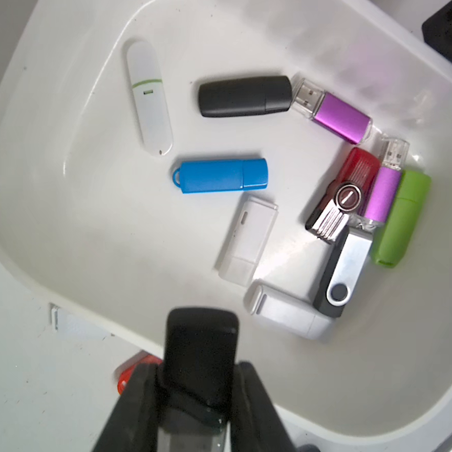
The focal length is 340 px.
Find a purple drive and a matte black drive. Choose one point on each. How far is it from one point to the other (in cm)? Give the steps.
Purple drive: at (342, 117), depth ≈ 20.0 cm
Matte black drive: at (243, 97), depth ≈ 19.1 cm
Difference in the image plane ≈ 5.9 cm
Depth difference = 20.0 − 19.1 = 0.9 cm
Total distance = √(difference in the image plane² + depth difference²) = √(5.9² + 0.9²) = 6.0 cm
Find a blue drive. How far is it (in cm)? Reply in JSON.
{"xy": [221, 174], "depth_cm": 19.8}
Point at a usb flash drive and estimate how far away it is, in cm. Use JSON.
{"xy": [198, 359], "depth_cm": 8.3}
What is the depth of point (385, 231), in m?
0.214
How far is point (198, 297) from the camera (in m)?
0.224
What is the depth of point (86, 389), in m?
0.230
